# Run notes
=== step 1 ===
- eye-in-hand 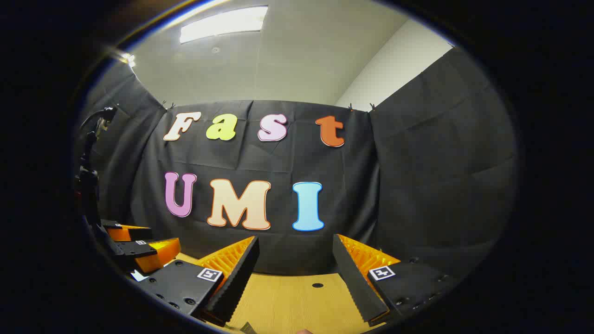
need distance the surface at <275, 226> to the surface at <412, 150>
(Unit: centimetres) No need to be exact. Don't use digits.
ninety-three centimetres
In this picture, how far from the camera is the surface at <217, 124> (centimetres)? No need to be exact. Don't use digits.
ninety-three centimetres
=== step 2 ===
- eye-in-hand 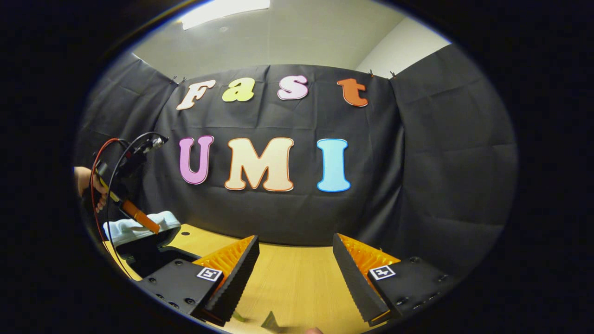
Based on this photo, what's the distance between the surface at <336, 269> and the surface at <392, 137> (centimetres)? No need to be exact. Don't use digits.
eighty-nine centimetres
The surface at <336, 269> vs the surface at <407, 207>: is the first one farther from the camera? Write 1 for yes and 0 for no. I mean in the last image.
0
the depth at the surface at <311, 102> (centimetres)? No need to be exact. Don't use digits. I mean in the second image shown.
eighty-one centimetres
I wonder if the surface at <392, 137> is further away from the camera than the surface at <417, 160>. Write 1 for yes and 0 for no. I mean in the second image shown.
1
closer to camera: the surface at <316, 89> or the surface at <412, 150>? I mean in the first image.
the surface at <412, 150>
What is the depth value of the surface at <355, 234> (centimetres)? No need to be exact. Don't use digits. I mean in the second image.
seventy-two centimetres
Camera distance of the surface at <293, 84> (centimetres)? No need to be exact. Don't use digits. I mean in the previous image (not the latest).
two hundred eleven centimetres
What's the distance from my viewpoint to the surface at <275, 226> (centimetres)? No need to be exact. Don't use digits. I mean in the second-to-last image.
seventy-four centimetres
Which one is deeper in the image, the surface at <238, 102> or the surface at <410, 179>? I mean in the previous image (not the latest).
the surface at <238, 102>
